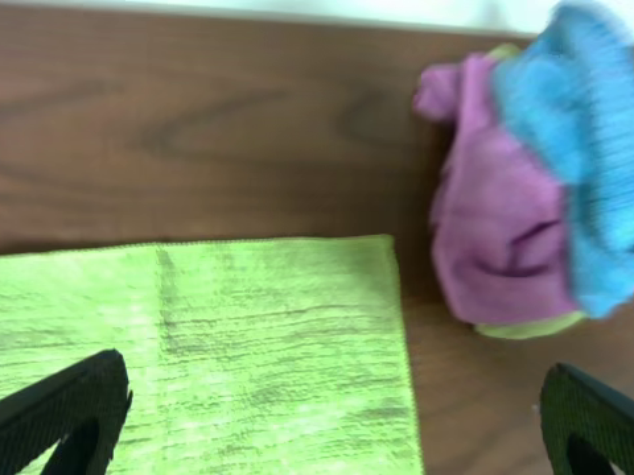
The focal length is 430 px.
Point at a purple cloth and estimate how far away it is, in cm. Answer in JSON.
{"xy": [497, 213], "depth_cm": 26.7}
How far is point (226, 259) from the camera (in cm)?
27.3
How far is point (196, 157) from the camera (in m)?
0.29
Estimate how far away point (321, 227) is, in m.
0.29
